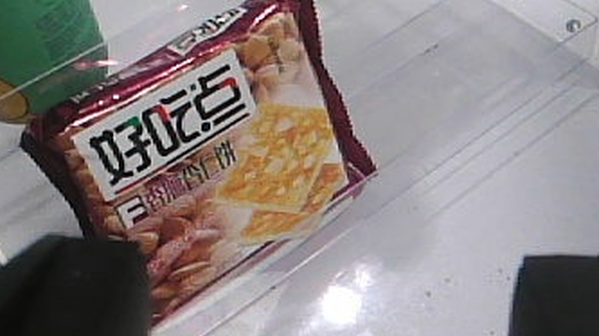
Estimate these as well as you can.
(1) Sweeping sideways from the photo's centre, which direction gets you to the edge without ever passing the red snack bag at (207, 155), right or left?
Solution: right
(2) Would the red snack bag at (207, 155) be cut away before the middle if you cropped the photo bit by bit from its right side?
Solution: no
